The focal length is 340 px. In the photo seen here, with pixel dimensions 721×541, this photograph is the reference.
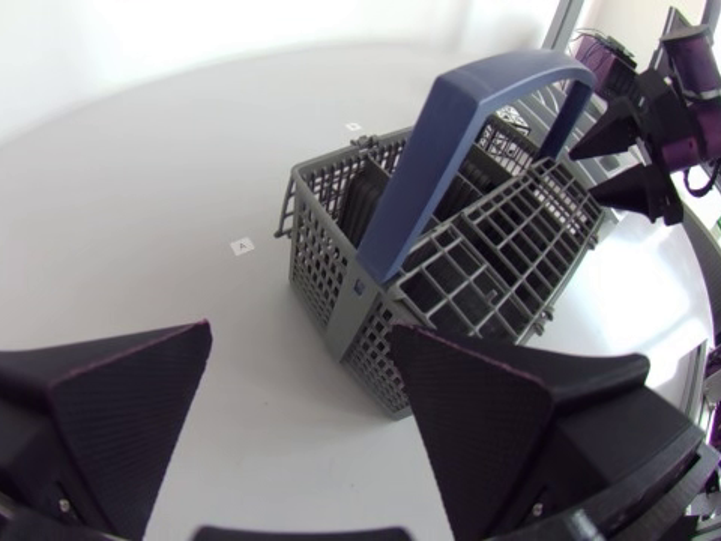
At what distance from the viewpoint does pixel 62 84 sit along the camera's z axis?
0.30 meters

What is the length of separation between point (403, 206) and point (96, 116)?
1.589ft

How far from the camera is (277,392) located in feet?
0.74

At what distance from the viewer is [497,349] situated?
0.257 ft

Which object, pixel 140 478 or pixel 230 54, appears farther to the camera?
pixel 230 54

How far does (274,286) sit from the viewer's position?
26.9 centimetres

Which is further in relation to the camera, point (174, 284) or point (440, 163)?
point (174, 284)

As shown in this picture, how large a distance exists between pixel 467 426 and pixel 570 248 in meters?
0.17

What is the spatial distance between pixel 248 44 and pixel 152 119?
0.25 metres

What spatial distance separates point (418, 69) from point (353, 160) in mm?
523

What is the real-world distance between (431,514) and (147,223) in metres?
0.35

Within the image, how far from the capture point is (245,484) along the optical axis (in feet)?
0.60

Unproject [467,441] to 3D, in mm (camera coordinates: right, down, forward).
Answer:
(29, 43, 77)

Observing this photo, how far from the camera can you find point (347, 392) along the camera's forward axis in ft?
0.78

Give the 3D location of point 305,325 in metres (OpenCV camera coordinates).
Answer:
(-0.041, 0.042, 0.258)

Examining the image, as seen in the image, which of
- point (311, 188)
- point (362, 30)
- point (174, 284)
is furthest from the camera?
point (362, 30)

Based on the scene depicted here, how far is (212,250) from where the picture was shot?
0.27 metres

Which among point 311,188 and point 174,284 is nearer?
point 311,188

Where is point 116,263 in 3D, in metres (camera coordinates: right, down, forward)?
(-0.211, -0.003, 0.242)

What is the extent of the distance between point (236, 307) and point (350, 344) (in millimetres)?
98

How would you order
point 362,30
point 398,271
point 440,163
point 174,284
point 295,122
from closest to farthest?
point 440,163 < point 398,271 < point 174,284 < point 295,122 < point 362,30

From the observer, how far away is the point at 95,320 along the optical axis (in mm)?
211

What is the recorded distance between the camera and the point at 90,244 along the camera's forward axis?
244 mm
